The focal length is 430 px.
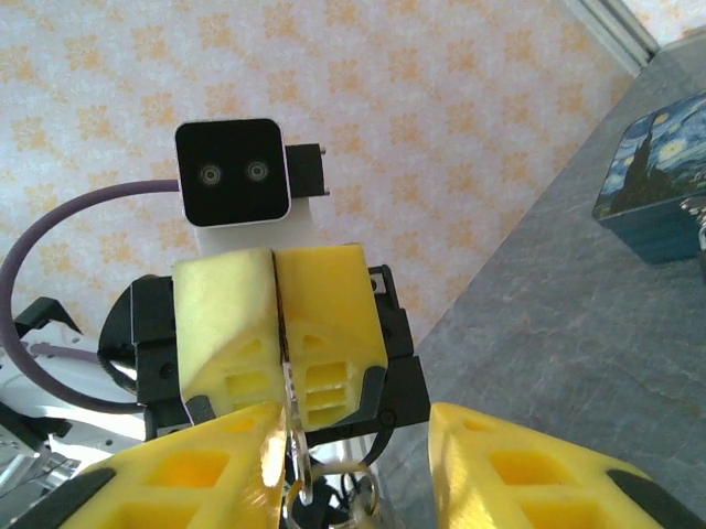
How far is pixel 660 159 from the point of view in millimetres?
360

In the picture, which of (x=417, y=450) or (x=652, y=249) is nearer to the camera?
(x=652, y=249)

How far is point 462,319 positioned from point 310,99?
0.402 metres

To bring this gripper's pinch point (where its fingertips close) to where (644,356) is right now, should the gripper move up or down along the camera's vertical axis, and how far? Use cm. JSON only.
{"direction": "down", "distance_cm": 4.3}

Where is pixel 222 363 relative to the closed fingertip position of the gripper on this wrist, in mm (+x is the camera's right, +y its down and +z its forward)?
(-29, -13, -2)

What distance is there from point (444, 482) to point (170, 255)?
26.90 inches

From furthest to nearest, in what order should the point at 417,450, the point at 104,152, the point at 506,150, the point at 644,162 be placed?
the point at 506,150, the point at 104,152, the point at 417,450, the point at 644,162

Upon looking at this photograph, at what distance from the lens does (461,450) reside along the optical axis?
69 mm

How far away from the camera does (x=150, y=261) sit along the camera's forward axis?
2.240ft

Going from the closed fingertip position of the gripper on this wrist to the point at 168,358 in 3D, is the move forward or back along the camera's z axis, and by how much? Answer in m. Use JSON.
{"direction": "forward", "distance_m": 0.061}

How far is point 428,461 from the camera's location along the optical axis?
48.9 cm

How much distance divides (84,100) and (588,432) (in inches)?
29.56

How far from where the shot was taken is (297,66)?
649mm

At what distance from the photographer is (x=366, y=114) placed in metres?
0.674

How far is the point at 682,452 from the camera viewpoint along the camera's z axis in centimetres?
28.3

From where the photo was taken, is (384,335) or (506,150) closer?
(384,335)

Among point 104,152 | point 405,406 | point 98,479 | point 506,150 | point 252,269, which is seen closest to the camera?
point 98,479

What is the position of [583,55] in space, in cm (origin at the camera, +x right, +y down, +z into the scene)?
(36.5, -33.2, 69.1)

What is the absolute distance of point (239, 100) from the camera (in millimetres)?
650

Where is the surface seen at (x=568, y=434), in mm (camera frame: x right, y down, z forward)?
(178, 147, 361)

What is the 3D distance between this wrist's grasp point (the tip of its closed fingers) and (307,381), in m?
0.018

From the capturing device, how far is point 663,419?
0.305 metres

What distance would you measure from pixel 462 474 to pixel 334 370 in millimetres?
45

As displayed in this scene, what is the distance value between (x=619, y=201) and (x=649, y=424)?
0.182 metres

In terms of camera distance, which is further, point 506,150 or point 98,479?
point 506,150

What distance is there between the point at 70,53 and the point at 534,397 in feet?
2.466

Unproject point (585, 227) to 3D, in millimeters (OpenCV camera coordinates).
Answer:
(274, -40, 516)
